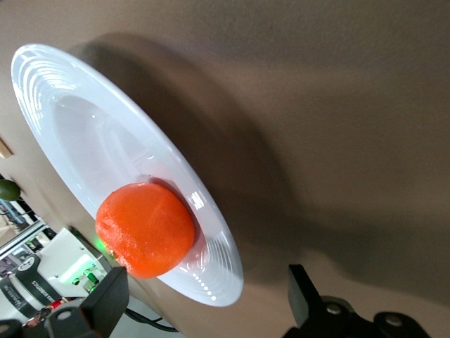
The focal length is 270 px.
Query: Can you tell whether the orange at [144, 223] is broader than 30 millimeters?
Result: Yes
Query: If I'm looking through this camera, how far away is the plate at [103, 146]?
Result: 219 millimeters, roughly.
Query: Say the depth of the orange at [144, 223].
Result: 176 millimeters from the camera.
